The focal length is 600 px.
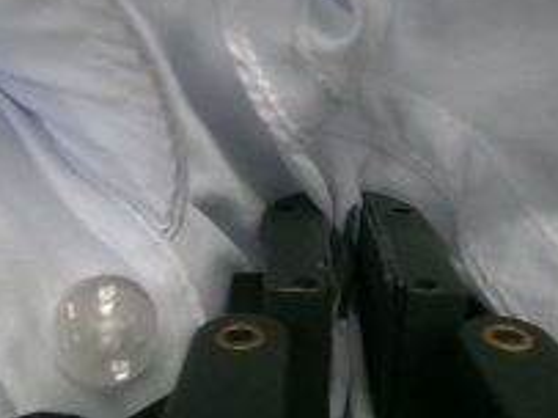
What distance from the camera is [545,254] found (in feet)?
0.302

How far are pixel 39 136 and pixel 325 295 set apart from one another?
59mm

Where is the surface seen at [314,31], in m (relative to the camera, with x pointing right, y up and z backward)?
(0.006, 0.028, -0.096)

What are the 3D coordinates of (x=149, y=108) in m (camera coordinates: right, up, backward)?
(-0.021, 0.016, -0.097)

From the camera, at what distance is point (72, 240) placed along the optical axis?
99 millimetres

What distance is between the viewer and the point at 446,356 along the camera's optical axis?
7.5 cm

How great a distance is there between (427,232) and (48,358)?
0.203 feet

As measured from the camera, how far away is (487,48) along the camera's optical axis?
0.097 m

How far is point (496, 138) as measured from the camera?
0.321ft

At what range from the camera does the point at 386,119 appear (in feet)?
0.344

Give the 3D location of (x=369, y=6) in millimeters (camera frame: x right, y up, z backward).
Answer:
(15, 33, -98)

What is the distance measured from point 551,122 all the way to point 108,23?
0.072m

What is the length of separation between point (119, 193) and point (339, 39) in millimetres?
44

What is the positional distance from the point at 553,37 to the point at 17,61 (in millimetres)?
85

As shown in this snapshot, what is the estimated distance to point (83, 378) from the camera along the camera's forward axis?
9.1cm

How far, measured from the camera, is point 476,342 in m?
0.068

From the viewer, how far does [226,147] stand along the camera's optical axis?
0.105 meters
